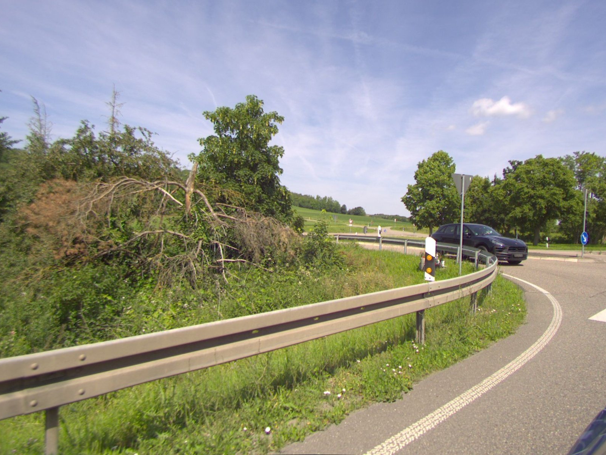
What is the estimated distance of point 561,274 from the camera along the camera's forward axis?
11800mm

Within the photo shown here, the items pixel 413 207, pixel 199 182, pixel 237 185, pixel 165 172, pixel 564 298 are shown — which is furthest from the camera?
pixel 413 207

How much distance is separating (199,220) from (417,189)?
47120mm

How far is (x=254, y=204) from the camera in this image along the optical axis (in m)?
15.8

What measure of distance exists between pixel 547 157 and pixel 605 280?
129ft

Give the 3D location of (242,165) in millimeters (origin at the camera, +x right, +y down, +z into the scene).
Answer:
(-2750, -2768, 17349)

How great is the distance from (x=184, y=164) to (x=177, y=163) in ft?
8.04

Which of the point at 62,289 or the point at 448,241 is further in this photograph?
the point at 448,241

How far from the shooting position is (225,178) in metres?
16.8

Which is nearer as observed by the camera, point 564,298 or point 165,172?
point 564,298

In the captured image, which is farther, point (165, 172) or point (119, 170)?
point (119, 170)

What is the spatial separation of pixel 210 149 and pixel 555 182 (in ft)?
134

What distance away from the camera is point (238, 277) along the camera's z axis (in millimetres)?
13097

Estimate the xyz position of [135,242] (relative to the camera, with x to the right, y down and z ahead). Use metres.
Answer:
(-6.54, 0.55, 14.81)

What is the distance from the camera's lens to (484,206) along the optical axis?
5486cm

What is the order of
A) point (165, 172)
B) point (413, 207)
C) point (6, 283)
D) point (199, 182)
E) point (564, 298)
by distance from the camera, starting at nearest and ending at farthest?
point (564, 298) < point (6, 283) < point (165, 172) < point (199, 182) < point (413, 207)

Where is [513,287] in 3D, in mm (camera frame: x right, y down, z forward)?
(4848, 1341, 8562)

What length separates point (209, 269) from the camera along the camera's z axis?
13.3 metres

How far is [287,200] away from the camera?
698 inches

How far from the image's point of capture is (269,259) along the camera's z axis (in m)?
15.6

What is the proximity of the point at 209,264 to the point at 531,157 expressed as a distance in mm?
46146

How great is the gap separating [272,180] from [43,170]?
28.7 feet

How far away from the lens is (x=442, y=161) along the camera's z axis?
187 ft
